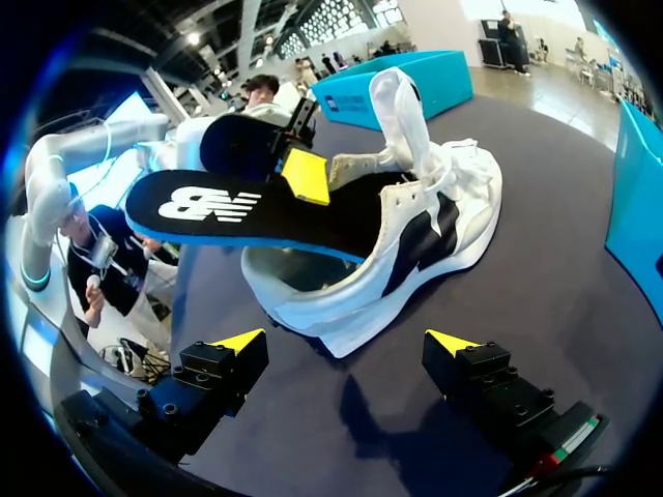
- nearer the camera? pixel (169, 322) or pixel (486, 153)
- pixel (486, 153)
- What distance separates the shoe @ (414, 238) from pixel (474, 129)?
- 338 millimetres
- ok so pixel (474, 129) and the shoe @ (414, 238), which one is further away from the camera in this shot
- pixel (474, 129)
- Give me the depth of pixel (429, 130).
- 362 millimetres
